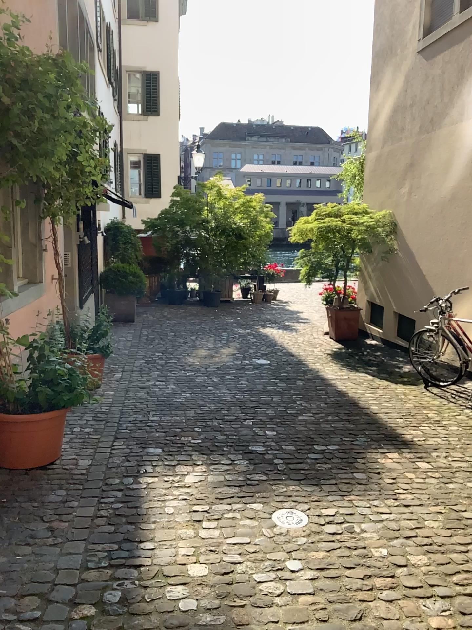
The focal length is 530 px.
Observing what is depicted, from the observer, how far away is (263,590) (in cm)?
214

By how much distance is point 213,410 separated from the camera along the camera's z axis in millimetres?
4578

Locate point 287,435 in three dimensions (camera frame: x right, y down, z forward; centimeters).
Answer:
(39, 94, 403)

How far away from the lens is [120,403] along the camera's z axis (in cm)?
468

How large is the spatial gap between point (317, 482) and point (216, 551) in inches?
38.7

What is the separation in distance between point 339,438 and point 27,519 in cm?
229

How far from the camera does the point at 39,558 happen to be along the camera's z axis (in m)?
2.33

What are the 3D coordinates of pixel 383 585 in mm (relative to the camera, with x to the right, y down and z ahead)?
(615, 1143, 2211)

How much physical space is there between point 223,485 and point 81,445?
1.16 m

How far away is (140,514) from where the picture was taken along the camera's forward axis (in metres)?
2.73

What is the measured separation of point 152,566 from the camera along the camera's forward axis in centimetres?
228

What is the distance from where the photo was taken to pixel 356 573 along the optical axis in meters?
2.29

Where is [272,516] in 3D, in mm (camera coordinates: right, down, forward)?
(187, 1060, 2744)

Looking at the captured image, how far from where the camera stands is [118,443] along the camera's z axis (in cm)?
374

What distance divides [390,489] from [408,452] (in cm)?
71

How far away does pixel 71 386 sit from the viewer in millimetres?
3471
